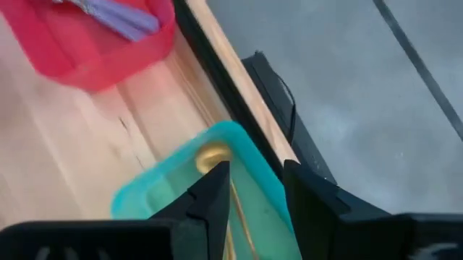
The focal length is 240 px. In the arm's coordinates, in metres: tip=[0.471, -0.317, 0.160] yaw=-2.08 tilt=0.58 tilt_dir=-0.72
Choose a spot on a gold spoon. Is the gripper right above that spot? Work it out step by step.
Gold spoon: pixel (213, 156)
Where the gripper would land: (226, 176)
Offset right in the picture ≈ -0.017 m
Offset up in the picture ≈ 0.019 m
Picture right, in the arm's axes = (cos(yaw), sin(yaw)) = (cos(-2.08), sin(-2.08)) = (-0.487, -0.873)
Picture up, in the arm's axes = (-sin(yaw), cos(yaw)) = (0.873, -0.487)
Move = offset right × picture right + offset up × picture up = -0.017 × (-0.487, -0.873) + 0.019 × (0.873, -0.487) = (0.025, 0.006) m
Goal = tip + move = (0.471, -0.317) + (0.025, 0.006) = (0.496, -0.311) m
Length of the move = √(0.025² + 0.006²) = 0.026 m
Lined up (within 0.02 m)? 0.026 ≥ 0.02, so no
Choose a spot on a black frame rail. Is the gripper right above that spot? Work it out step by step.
Black frame rail: pixel (218, 79)
Where the gripper would land: (226, 176)
Offset right in the picture ≈ -0.012 m
Offset up in the picture ≈ 0.110 m
Picture right, in the arm's axes = (cos(yaw), sin(yaw)) = (cos(-2.08), sin(-2.08)) = (-0.487, -0.873)
Picture up, in the arm's axes = (-sin(yaw), cos(yaw)) = (0.873, -0.487)
Move = offset right × picture right + offset up × picture up = -0.012 × (-0.487, -0.873) + 0.110 × (0.873, -0.487) = (0.102, -0.043) m
Goal = tip + move = (0.471, -0.317) + (0.102, -0.043) = (0.573, -0.360) m
Length of the move = √(0.102² + (-0.043)²) = 0.111 m
Lined up (within 0.02 m)? 0.111 ≥ 0.02, so no
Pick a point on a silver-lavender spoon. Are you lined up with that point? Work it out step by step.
Silver-lavender spoon: pixel (108, 14)
Where the gripper would land: (226, 176)
Offset right in the picture ≈ -0.136 m
Offset up in the picture ≈ 0.175 m
Picture right, in the arm's axes = (cos(yaw), sin(yaw)) = (cos(-2.08), sin(-2.08)) = (-0.487, -0.873)
Picture up, in the arm's axes = (-sin(yaw), cos(yaw)) = (0.873, -0.487)
Move = offset right × picture right + offset up × picture up = -0.136 × (-0.487, -0.873) + 0.175 × (0.873, -0.487) = (0.219, 0.034) m
Goal = tip + move = (0.471, -0.317) + (0.219, 0.034) = (0.690, -0.283) m
Length of the move = √(0.219² + 0.034²) = 0.222 m
Lined up (within 0.02 m)? 0.222 ≥ 0.02, so no
